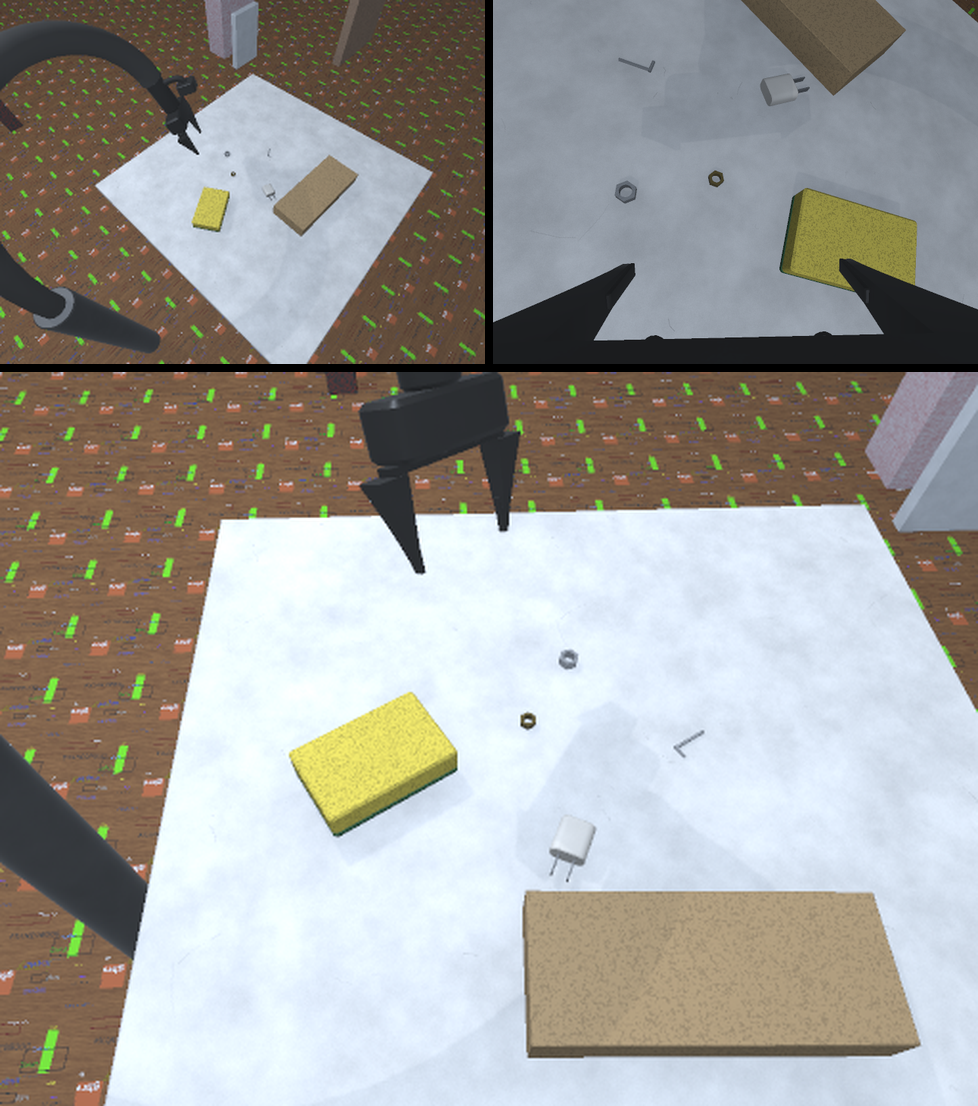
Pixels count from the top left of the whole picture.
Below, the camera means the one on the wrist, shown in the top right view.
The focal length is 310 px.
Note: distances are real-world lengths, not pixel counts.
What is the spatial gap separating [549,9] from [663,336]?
324mm

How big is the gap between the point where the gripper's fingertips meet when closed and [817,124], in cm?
23.6

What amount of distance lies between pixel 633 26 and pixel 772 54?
0.494ft

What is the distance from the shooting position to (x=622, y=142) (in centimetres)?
28.5

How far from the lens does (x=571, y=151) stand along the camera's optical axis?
0.273 metres

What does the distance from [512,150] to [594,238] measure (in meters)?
0.102

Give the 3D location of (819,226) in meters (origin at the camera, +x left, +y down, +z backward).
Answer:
(-0.072, 0.037, -0.268)

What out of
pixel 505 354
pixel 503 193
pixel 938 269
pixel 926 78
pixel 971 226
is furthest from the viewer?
pixel 926 78

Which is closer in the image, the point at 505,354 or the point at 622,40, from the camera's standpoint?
the point at 505,354

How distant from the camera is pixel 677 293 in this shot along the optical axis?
0.257m

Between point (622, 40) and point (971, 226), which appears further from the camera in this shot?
point (971, 226)

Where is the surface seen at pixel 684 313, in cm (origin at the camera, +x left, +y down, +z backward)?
(4.1, 10.6, -25.4)

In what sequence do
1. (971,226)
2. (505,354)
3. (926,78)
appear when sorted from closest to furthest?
1. (505,354)
2. (971,226)
3. (926,78)

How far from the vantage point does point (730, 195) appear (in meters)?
0.291

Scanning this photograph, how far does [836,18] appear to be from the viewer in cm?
33.0

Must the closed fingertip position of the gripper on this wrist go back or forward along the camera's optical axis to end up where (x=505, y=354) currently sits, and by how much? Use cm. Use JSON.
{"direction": "back", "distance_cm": 8.5}

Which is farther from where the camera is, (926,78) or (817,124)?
(926,78)

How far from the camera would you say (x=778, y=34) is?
353mm

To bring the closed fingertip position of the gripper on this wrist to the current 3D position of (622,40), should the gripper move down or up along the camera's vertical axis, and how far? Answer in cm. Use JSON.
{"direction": "up", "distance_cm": 18.0}

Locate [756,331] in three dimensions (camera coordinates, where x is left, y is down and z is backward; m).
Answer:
(-0.017, 0.124, -0.261)

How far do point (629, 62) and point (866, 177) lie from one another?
0.873 ft

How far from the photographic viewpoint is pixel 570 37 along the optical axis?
30.5 cm

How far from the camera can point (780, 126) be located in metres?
0.324

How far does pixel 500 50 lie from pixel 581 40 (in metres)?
0.069

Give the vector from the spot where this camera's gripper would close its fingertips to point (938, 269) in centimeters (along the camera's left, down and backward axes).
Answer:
(-20.2, 4.9, -17.5)

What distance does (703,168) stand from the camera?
0.294 m

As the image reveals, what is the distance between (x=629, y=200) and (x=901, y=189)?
0.275 metres
